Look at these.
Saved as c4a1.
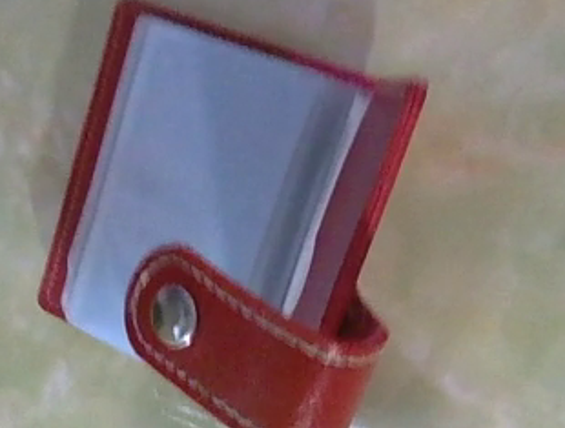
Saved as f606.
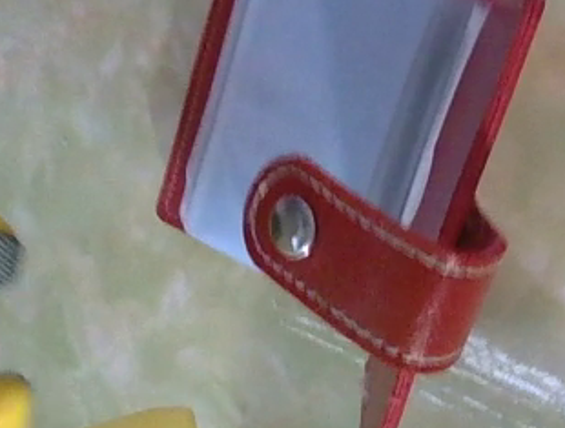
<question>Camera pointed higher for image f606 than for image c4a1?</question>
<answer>no</answer>
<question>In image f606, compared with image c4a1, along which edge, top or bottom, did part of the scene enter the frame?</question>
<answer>bottom</answer>
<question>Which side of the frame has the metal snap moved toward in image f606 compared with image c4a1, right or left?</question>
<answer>right</answer>
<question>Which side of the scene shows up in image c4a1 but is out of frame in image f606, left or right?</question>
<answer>right</answer>
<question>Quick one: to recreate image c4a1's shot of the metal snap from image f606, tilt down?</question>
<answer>no</answer>
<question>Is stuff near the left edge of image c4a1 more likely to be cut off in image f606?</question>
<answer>no</answer>
